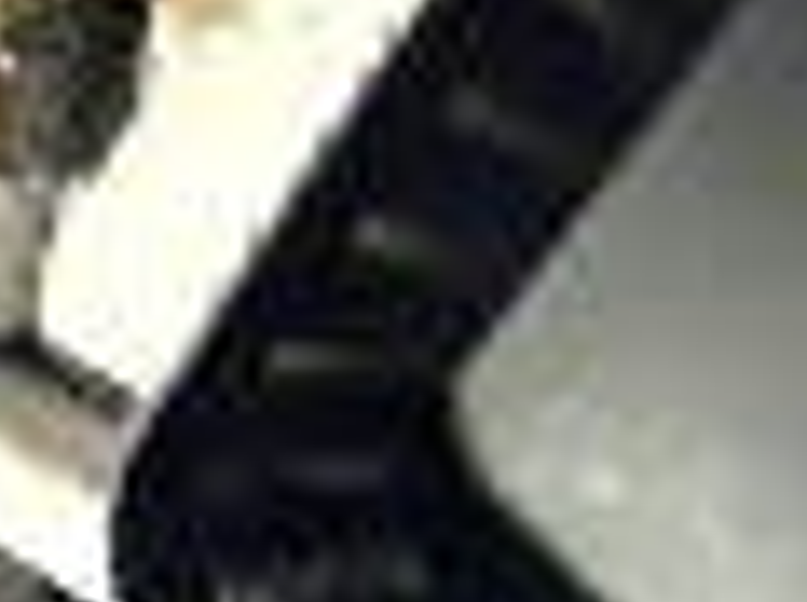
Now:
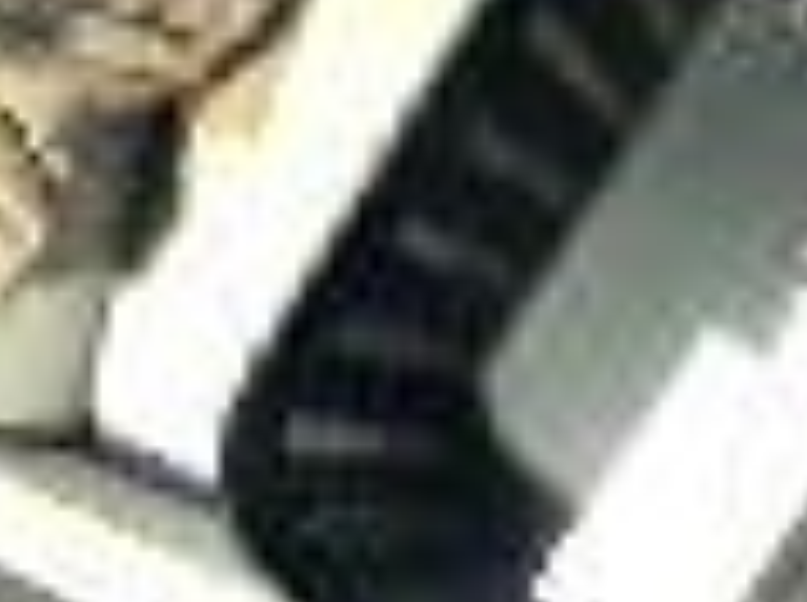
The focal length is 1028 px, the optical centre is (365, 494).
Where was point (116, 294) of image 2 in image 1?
[62, 197]
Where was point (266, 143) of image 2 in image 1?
[238, 36]
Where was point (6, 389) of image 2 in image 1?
out of view
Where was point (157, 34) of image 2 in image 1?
out of view
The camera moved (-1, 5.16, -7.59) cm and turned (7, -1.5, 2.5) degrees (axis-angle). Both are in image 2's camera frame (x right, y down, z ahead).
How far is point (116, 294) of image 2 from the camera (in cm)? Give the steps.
In image 1: (62, 197)
Lens distortion: too large to triangulate
Depth by eye ≈ 100.9 cm
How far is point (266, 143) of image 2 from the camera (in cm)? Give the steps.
In image 1: (238, 36)
Lens distortion: too large to triangulate
Depth by eye ≈ 91.5 cm
